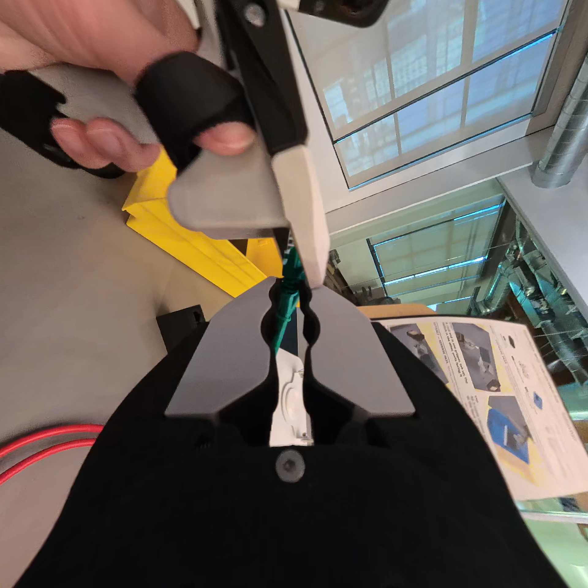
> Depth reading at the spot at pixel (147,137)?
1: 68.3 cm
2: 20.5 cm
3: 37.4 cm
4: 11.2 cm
4
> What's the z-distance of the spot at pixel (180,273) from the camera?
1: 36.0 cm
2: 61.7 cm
1
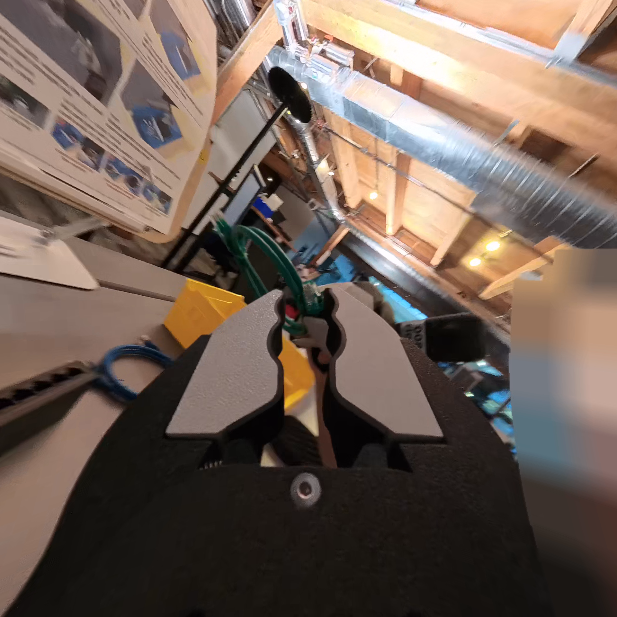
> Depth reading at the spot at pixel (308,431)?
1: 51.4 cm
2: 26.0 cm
1
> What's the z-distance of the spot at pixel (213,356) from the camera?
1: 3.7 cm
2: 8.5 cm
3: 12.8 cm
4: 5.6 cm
2
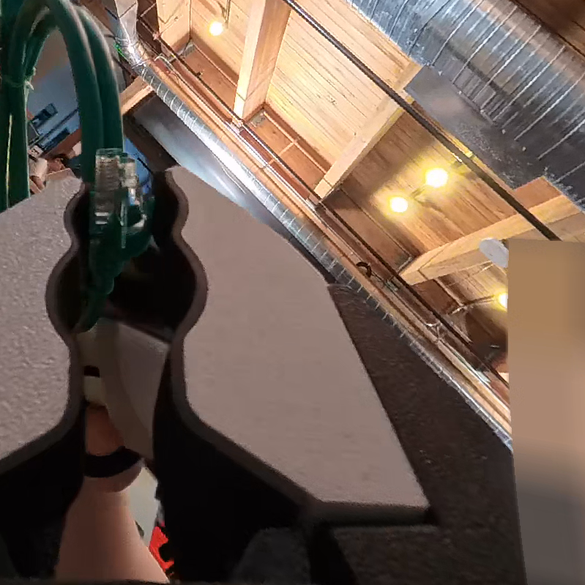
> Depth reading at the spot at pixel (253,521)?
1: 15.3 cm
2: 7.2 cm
2
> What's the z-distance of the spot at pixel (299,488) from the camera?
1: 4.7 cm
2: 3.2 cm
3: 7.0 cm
3
